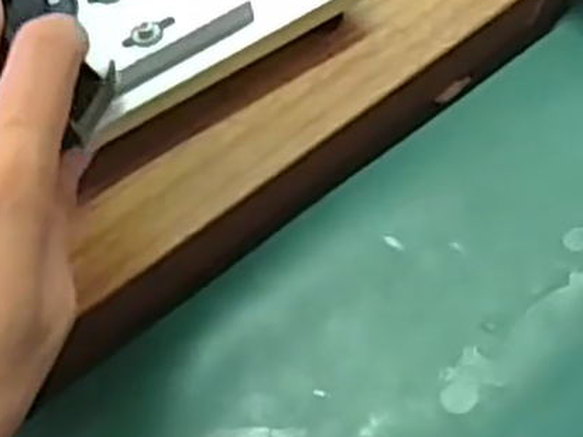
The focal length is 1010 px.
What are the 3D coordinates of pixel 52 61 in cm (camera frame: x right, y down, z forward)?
(-6.8, -4.5, 30.9)

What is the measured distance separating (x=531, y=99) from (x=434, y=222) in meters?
0.077

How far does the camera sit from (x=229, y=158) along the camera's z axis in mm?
414

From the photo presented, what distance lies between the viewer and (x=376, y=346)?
1.275ft

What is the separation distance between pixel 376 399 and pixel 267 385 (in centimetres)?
4.2

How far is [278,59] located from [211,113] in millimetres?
38

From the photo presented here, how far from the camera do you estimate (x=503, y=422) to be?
365 millimetres

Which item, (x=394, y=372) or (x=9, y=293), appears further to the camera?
(x=394, y=372)

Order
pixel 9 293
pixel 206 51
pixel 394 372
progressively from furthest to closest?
pixel 206 51, pixel 394 372, pixel 9 293

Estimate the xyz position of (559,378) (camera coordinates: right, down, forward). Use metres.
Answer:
(0.101, 0.060, 0.369)

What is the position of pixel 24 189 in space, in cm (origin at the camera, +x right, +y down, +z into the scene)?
(-7.4, -0.8, 29.7)

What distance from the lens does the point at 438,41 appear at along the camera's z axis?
434mm

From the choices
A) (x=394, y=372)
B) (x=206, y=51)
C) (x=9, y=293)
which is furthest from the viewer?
(x=206, y=51)

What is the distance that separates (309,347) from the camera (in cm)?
39.0

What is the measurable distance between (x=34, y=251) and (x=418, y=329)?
0.507ft

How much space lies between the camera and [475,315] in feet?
1.276

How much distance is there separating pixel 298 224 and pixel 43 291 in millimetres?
138

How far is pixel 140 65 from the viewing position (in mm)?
403

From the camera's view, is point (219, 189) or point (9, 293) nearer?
point (9, 293)

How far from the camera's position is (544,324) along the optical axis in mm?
383

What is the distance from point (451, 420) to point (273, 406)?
0.221ft

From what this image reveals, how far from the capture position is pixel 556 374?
37.1 cm

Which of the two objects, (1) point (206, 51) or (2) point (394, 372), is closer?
(2) point (394, 372)
